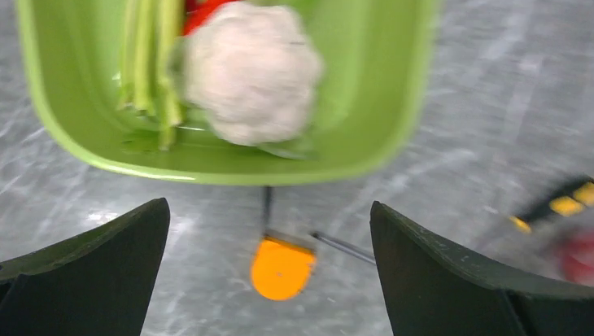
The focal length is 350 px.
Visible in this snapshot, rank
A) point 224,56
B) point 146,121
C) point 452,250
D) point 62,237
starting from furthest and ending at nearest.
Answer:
point 62,237, point 146,121, point 224,56, point 452,250

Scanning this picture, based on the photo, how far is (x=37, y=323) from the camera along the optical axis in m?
0.067

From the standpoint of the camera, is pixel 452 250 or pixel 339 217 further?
pixel 339 217

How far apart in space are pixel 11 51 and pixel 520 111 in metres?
0.494

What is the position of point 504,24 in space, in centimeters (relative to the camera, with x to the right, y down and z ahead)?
(21.3, -14.8, 36.6)

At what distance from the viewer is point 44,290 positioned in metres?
0.069

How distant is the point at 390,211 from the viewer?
0.425ft

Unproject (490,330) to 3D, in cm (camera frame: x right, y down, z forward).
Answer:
(3.5, 2.9, 6.4)

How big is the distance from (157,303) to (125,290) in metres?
0.271

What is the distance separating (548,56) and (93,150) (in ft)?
1.474

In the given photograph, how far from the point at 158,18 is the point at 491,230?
0.409 meters

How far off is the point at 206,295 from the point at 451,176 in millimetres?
288

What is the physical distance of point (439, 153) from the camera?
378 millimetres

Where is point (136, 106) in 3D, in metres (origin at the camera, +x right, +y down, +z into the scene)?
(-0.130, -0.049, 0.279)

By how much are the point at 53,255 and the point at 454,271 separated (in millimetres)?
95

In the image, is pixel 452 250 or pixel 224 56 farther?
pixel 224 56

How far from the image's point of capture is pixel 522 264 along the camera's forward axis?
0.429m

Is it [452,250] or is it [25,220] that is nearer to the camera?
[452,250]

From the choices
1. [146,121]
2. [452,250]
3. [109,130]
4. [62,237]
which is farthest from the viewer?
[62,237]

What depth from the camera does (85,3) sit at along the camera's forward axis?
0.262 metres

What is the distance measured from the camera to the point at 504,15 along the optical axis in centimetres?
36.5

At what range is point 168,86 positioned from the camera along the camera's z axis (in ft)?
0.888

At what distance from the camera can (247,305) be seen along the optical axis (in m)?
0.364
